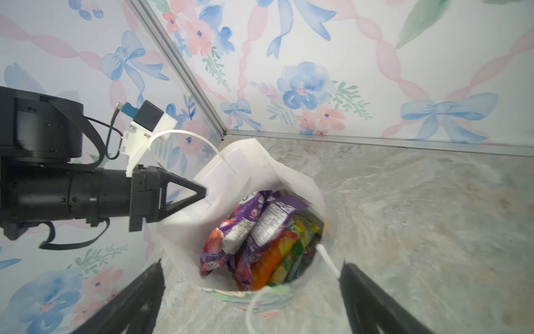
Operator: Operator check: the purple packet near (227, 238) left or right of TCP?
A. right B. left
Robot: B
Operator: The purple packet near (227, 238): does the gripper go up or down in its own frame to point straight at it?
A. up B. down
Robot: B
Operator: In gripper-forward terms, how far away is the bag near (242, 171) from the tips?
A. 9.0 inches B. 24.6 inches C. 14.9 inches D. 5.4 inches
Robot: A
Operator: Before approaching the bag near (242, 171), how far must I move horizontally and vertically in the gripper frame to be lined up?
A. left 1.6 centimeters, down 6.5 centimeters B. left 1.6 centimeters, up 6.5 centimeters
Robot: A
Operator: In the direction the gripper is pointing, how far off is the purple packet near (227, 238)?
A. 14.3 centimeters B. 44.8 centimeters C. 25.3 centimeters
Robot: A
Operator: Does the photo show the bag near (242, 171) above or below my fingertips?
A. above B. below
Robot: A
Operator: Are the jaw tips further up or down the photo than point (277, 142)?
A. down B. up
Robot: A
